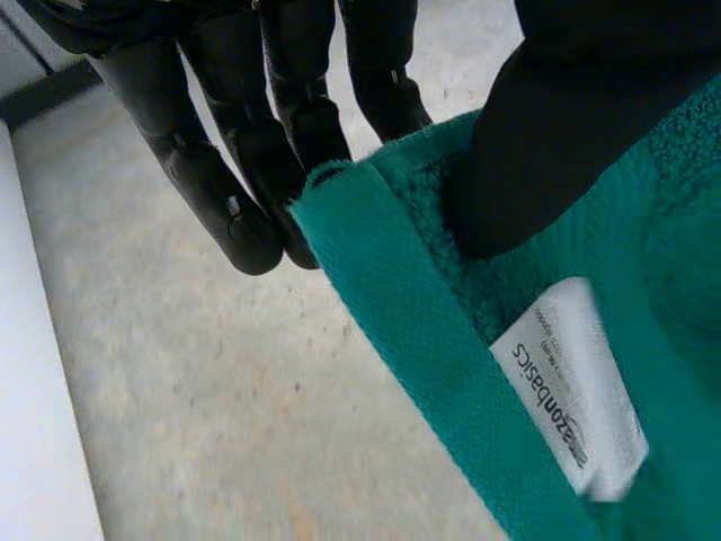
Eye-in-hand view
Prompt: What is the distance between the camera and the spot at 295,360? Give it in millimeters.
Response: 655

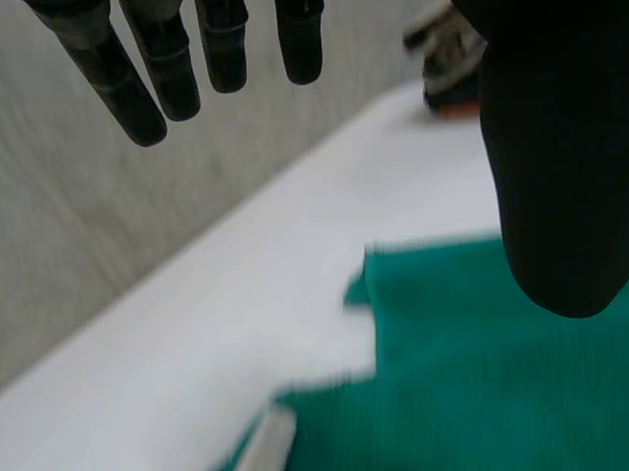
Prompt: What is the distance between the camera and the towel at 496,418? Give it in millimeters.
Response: 231

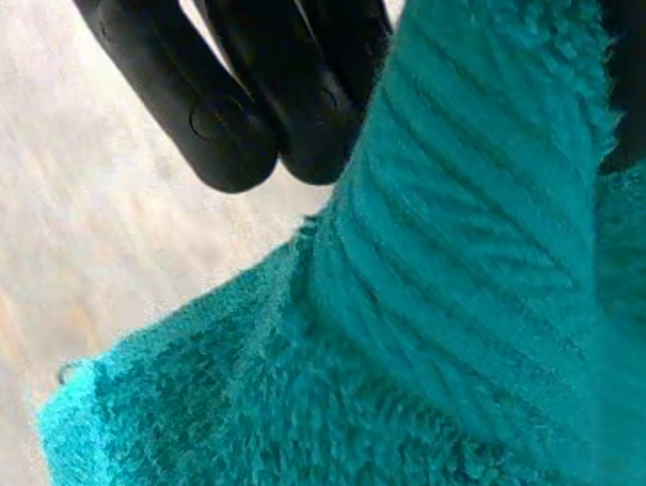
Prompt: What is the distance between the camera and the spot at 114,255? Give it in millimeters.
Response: 615

